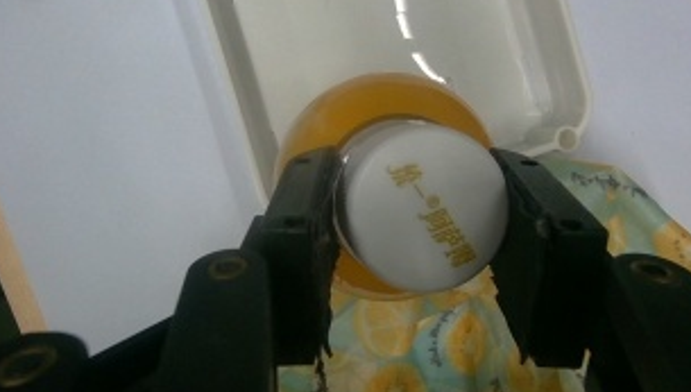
The image puts pixel (130, 189) at a depth of 0.298 metres.
Given the yellow cloth bag at (449, 347) and pixel (352, 107), the farther one from the lens is the yellow cloth bag at (449, 347).
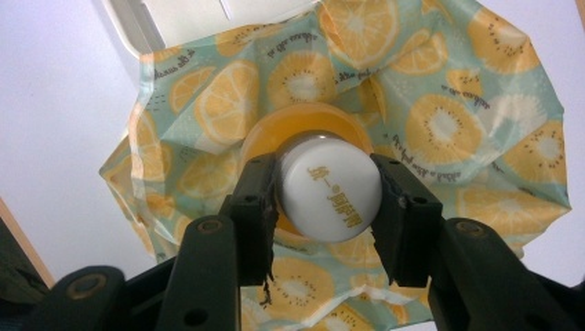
The image puts the white cap at (331, 197) at a depth of 0.092 metres.
